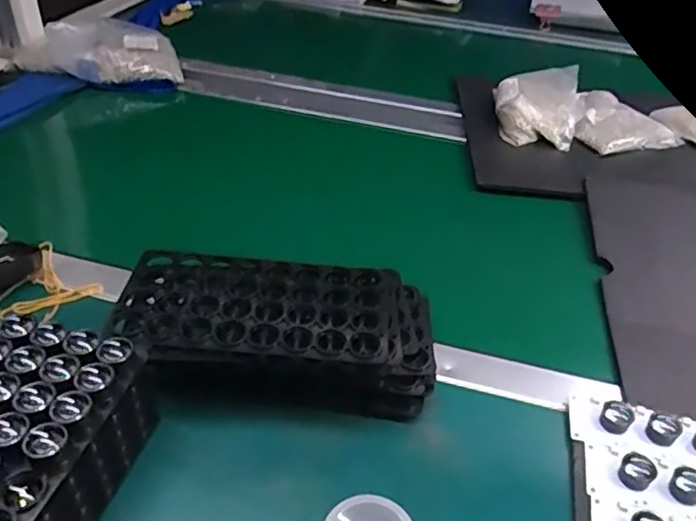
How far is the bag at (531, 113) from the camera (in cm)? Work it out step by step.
Opposite edges: (494, 109), (579, 109)
True size ≈ 12.3 cm
Apparent size = 579 − 494 = 85 px
Focal length ≈ 600 px
Depth = focal length × true size / apparent size = 600 × 12.3 / 85 = 86.8 cm
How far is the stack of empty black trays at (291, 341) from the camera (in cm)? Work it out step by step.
Opposite edges: (123, 287), (435, 367)
True size ≈ 25.1 cm
Apparent size = √((435 − 123)² + (367 − 287)²) = 322 px
Depth = focal length × true size / apparent size = 600 × 25.1 / 322 = 46.8 cm
